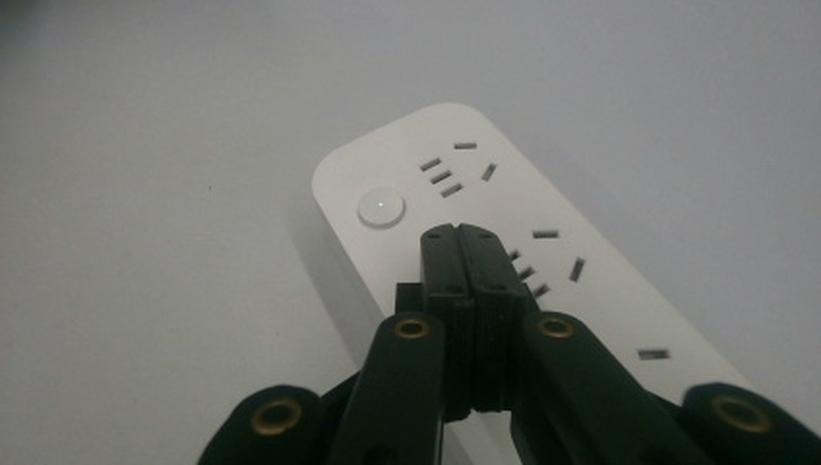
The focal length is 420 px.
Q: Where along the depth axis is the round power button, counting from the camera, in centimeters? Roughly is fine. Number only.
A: 13
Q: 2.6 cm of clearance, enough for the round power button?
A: Yes
